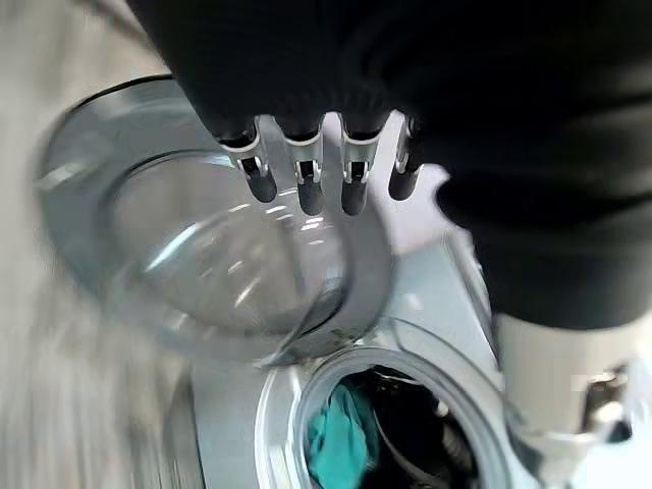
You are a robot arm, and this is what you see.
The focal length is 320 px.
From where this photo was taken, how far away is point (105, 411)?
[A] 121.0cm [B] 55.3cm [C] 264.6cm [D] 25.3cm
B
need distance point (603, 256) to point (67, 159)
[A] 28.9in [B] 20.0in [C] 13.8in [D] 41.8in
C
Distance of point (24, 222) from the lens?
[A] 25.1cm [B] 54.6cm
B
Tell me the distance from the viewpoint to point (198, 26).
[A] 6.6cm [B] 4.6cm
A
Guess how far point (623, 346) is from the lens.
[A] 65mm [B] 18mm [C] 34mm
A
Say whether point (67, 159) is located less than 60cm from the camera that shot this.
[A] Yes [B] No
A
